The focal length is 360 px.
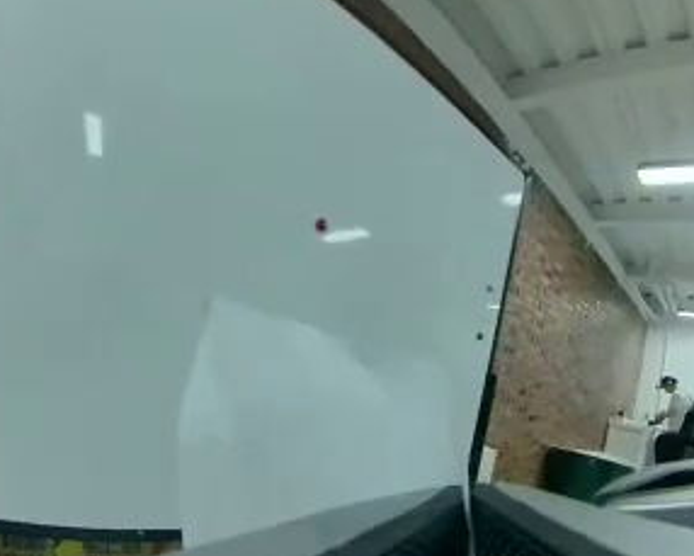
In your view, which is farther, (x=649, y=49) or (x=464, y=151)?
(x=649, y=49)

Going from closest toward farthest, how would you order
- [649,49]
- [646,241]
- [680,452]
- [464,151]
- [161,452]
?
[161,452], [464,151], [680,452], [649,49], [646,241]

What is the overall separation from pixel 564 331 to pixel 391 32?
206.7 centimetres

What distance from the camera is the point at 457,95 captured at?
148.0 centimetres

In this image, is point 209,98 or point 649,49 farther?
point 649,49

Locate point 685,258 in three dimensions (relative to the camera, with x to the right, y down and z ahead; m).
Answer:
(3.250, -0.286, 2.588)

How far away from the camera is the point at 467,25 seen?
1.56 metres

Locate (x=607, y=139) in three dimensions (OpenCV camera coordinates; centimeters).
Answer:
(154.6, -92.7, 183.3)

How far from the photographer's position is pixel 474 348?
2.334 feet

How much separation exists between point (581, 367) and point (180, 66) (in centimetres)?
296.5

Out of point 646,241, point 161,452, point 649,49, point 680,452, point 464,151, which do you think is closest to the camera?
point 161,452

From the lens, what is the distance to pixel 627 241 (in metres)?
2.81

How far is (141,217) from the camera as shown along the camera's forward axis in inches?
16.00

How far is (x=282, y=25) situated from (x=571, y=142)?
2228 mm

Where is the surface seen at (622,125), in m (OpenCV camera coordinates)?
(1.522, -0.962, 1.665)

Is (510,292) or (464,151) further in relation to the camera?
(510,292)

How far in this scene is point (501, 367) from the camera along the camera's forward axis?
5.727ft

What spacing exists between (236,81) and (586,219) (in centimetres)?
268.4

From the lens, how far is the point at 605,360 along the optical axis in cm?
272.5

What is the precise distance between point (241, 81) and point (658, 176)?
204.3 cm

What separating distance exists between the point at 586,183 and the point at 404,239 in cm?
251.8

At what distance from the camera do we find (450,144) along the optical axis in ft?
2.14

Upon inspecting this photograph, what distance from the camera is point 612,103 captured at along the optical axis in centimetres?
156.2
